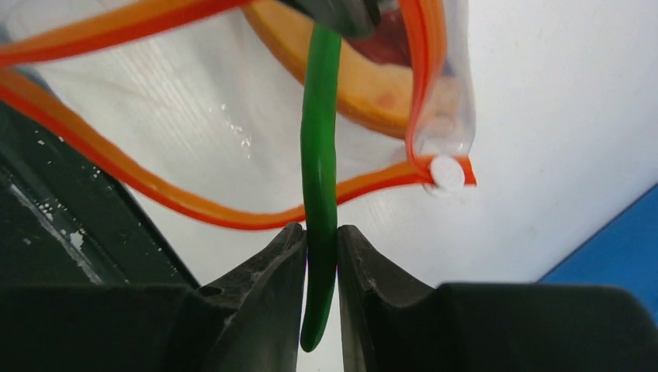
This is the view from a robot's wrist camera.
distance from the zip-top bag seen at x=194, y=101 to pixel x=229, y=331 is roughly 270 millimetres
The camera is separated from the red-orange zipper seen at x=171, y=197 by 302 millimetres.
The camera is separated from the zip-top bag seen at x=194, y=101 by 282 millimetres.
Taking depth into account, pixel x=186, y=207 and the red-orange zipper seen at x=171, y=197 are 16 millimetres apart.
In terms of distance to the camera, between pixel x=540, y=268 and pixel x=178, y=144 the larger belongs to pixel x=540, y=268.
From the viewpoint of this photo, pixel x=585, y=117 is 362 millimetres away.
